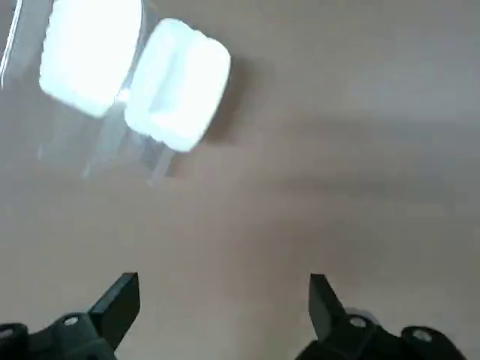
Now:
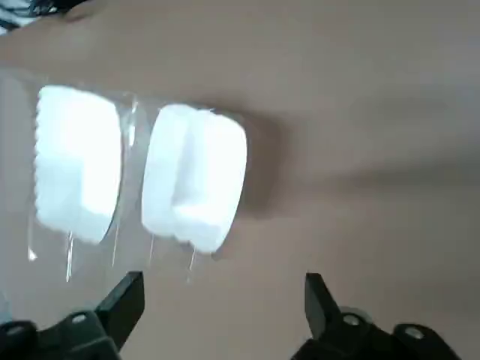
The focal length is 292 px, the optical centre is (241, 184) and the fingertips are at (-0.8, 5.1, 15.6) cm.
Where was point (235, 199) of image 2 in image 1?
[208, 115]
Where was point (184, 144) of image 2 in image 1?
[172, 58]
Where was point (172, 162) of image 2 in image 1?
[160, 71]
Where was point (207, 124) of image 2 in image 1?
[197, 44]
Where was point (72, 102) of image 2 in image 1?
out of view
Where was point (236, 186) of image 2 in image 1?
[211, 103]
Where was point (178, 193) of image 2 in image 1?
[156, 100]
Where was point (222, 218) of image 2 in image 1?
[192, 130]
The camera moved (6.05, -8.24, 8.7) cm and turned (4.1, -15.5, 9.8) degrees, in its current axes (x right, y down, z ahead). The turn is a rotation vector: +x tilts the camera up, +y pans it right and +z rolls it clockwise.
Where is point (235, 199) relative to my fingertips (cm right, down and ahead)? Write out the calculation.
Same point in image 1: (208, 115)
Lens distortion: small
Without the rotation = (208, 115) rotated by (-4.1, 15.5, -9.8) degrees = (278, 136)
Disparity in y = 136 - 199 = -63 px
Pixels from centre = 136 - 184 = -48 px
Depth = (focal length * move down - pixels from centre * move ahead) / disparity = (292 * (-8.24) - (-48) * 8.7) / (-63) = (-2406.08 - (-417.6)) / (-63) = -1988.48 / (-63) = 31.6 cm
Right of the camera = (x - centre x) * depth / focal length = (235 - 241) * 31.6 / 292 = -0.6 cm
Down from the camera = (y - centre y) * depth / focal length = (199 - 184) * 31.6 / 292 = 1.6 cm
Offset = (right, down, depth) - fingertips = (-0.6, 1.6, 31.6) - (-0.8, 5.1, 15.6) = (0.2, -3.5, 16.0) cm
If I closed now, would that point be between the fingertips? no
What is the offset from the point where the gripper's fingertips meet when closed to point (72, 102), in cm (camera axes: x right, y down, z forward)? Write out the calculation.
Same point in image 1: out of view, so can't triangulate
Estimated depth: about 26.2 cm
Right of the camera = (x - centre x) * depth / focal length = (72 - 241) * 26.2 / 292 = -15.2 cm
Down from the camera = (y - centre y) * depth / focal length = (102 - 184) * 26.2 / 292 = -7.4 cm
Offset = (right, down, depth) - fingertips = (-15.2, -7.4, 26.2) - (-0.8, 5.1, 15.6) = (-14.4, -12.5, 10.6) cm
If I closed now, would that point be between the fingertips? no
